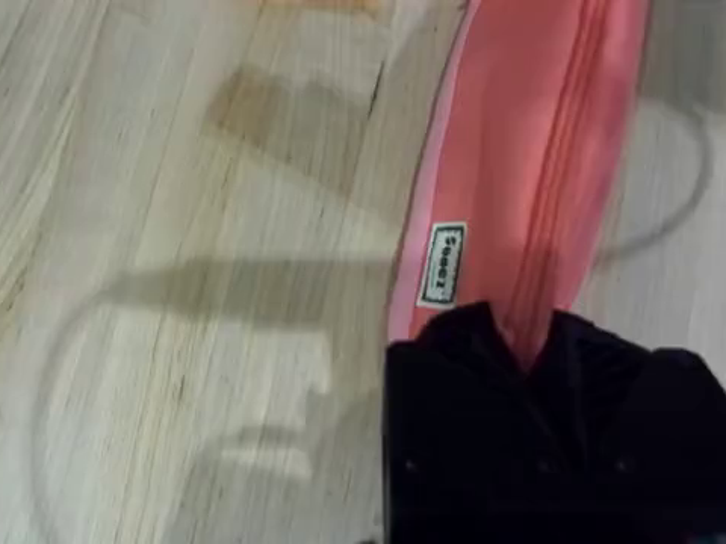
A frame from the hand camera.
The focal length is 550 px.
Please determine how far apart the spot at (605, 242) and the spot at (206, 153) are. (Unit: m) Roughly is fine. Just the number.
0.20
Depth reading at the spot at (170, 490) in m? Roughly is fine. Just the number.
0.25
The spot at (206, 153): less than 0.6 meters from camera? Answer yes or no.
Yes.
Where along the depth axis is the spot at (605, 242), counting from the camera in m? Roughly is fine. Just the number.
0.28
